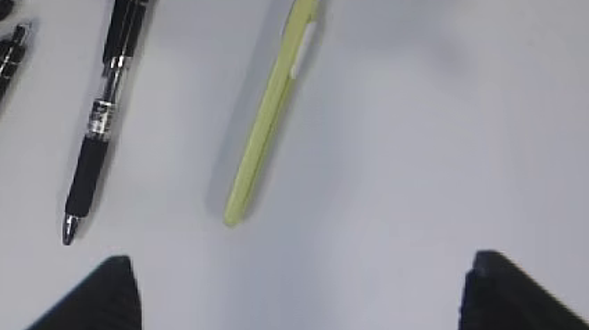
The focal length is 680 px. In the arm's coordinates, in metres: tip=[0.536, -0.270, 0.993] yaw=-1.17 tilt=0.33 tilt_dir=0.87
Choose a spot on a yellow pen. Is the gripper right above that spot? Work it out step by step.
Yellow pen: at (297, 32)
Spot straight below the gripper: (352, 126)
Offset right in the picture ≈ -0.025 m
Offset up in the picture ≈ 0.043 m
Picture right, in the arm's axes = (cos(yaw), sin(yaw)) = (cos(-1.17), sin(-1.17)) = (0.390, -0.921)
Picture up, in the arm's axes = (-sin(yaw), cos(yaw)) = (0.921, 0.390)
Move = offset right × picture right + offset up × picture up = -0.025 × (0.390, -0.921) + 0.043 × (0.921, 0.390) = (0.030, 0.040) m
Target = tip + move = (0.536, -0.270) + (0.030, 0.040) = (0.566, -0.230) m
Length of the move = √(0.030² + 0.040²) = 0.050 m
Lined up (within 0.02 m)? 0.050 ≥ 0.02, so no
